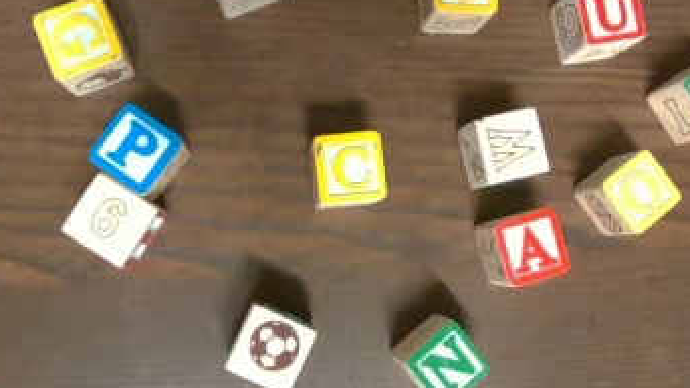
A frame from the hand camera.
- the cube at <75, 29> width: 3 centimetres
